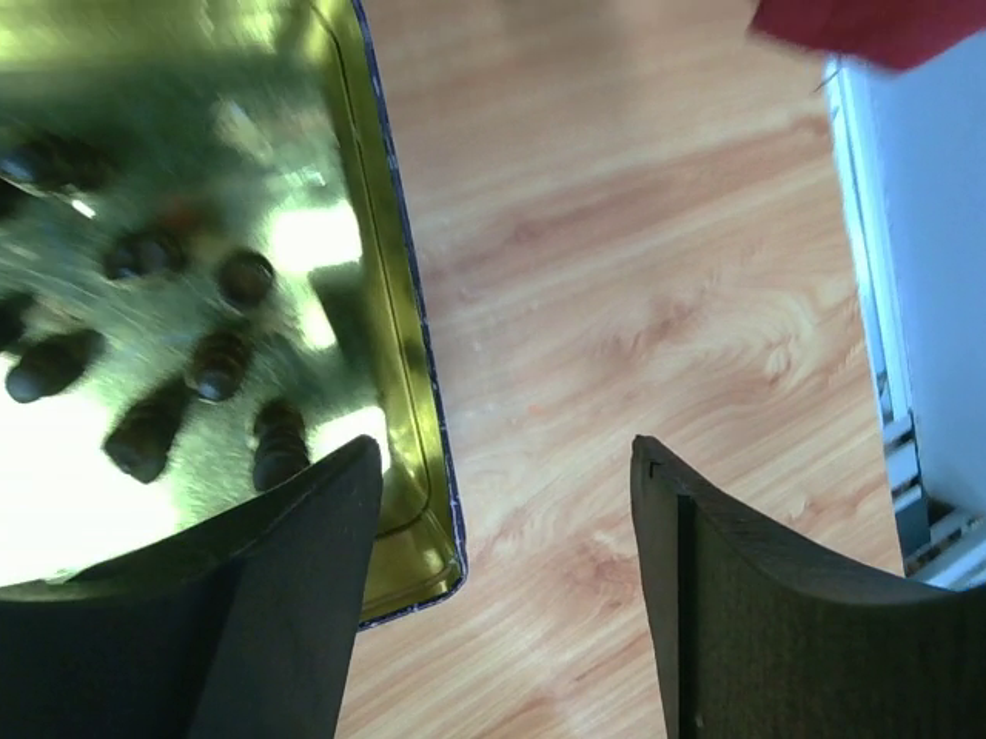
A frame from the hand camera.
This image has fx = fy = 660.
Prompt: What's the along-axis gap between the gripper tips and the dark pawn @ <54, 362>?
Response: Approx. 0.037 m.

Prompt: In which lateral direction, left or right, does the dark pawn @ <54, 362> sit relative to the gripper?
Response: Left, that's it.

